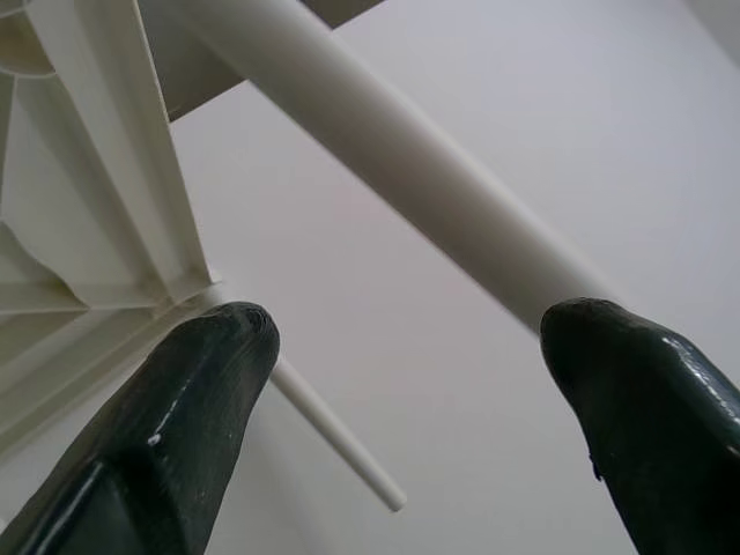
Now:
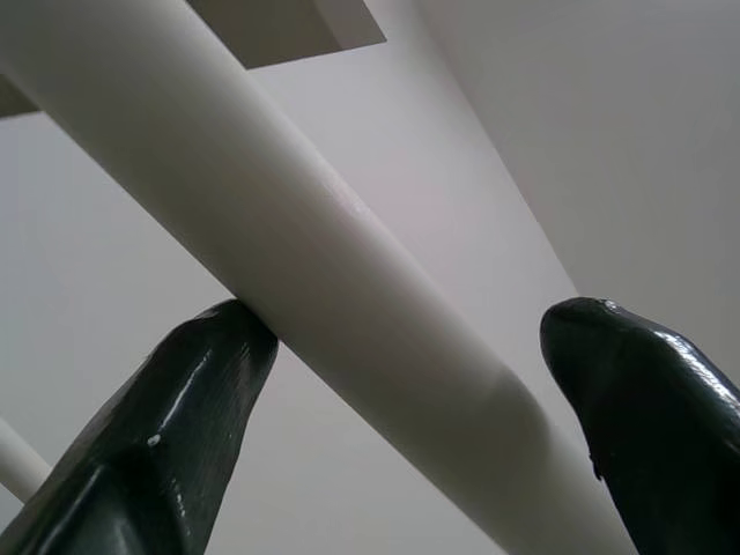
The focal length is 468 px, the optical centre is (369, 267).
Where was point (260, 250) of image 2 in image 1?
moved
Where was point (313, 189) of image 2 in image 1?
moved
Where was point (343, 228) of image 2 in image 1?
moved
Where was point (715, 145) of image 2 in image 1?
out of view
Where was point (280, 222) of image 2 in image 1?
moved
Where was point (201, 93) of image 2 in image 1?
moved
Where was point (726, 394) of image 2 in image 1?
on the gripper
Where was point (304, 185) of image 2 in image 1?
moved
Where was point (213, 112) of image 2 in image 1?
moved
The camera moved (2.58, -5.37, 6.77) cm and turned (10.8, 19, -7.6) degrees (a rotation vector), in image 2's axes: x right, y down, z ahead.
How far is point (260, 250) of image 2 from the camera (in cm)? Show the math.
Match in image 1: it moved, so can't triangulate
Estimated depth ≈ 7.5 cm
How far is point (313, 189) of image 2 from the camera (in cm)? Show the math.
Match in image 1: it moved, so can't triangulate
Estimated depth ≈ 7.7 cm
